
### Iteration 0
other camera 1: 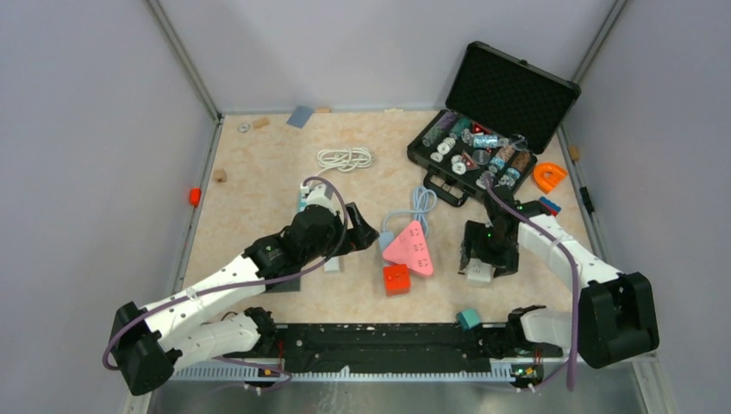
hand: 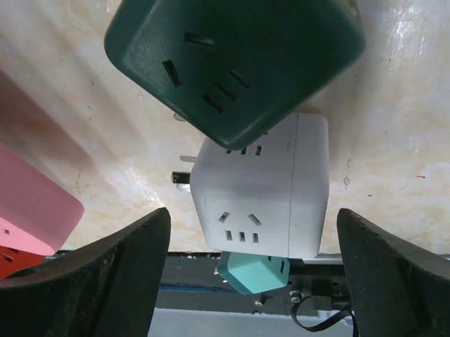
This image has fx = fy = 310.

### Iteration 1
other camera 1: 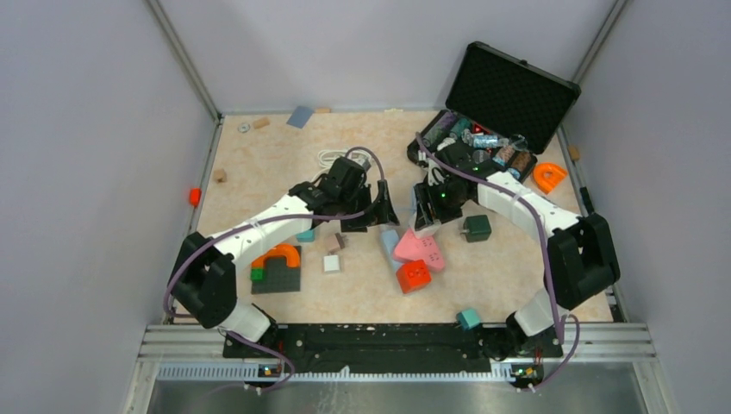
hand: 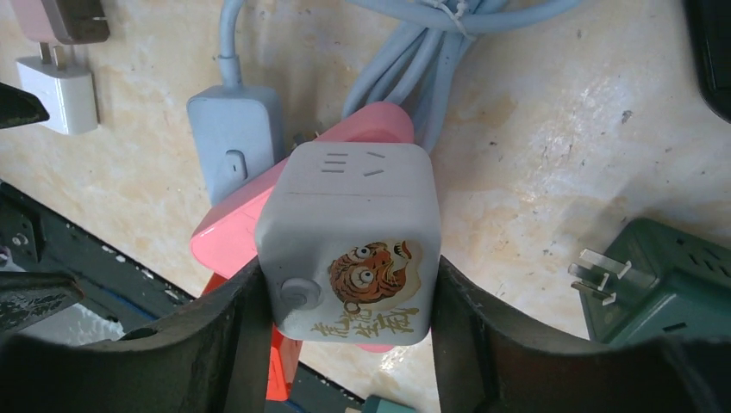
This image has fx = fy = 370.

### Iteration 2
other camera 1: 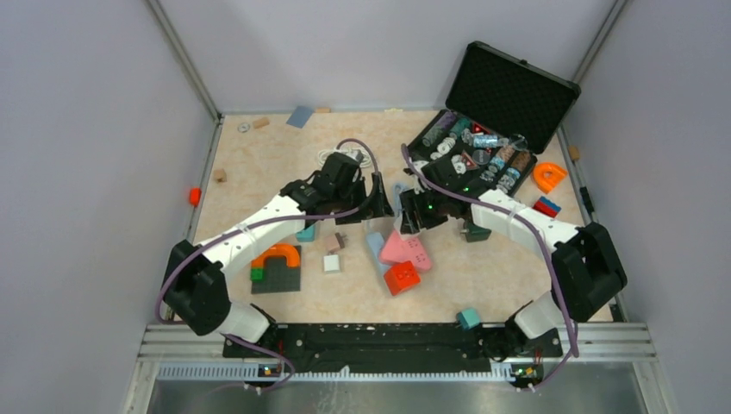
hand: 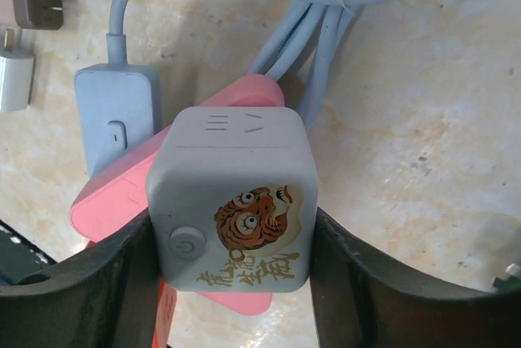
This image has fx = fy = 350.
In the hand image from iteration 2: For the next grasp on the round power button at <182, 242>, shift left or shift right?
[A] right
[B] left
[B]
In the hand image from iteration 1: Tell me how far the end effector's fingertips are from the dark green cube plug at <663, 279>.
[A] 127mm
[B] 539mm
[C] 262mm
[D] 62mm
[A]
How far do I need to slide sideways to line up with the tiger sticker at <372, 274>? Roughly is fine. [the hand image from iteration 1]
right: 6mm
